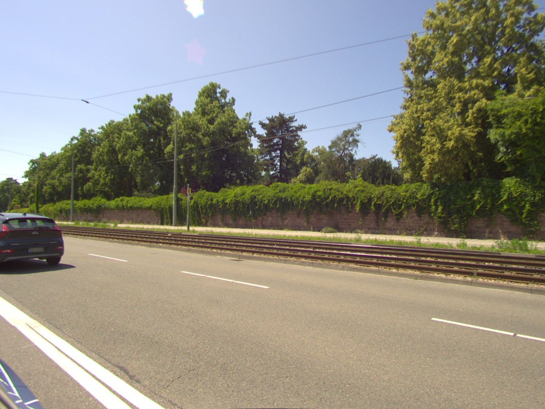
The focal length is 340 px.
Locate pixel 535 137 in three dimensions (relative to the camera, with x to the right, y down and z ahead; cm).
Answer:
(1248, -308, 1608)

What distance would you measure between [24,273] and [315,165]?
68.3 meters

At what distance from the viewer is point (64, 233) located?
31.4 feet

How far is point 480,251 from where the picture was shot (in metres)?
13.1

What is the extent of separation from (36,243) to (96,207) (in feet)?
138

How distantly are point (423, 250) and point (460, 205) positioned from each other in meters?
5.47

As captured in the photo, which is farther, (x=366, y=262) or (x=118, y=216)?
(x=118, y=216)

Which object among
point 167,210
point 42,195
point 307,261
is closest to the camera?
point 307,261

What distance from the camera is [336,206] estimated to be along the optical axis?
2302cm

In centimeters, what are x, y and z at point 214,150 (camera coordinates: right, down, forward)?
(-632, -567, 3674)

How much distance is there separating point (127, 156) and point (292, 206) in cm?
2817

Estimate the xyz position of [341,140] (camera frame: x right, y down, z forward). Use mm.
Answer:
(11728, -10557, 58049)

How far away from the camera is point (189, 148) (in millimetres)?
39857

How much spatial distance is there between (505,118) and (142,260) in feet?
57.8

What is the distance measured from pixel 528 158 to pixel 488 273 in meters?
11.2

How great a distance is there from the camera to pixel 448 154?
18126 millimetres

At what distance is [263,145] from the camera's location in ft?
180

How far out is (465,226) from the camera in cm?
1781

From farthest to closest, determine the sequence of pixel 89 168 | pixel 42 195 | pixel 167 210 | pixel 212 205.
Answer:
pixel 42 195 > pixel 89 168 > pixel 167 210 > pixel 212 205

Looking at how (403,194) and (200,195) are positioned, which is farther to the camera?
(200,195)

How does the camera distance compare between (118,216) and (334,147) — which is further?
(334,147)

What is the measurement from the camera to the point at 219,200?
1192 inches

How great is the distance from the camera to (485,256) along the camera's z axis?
12.1m
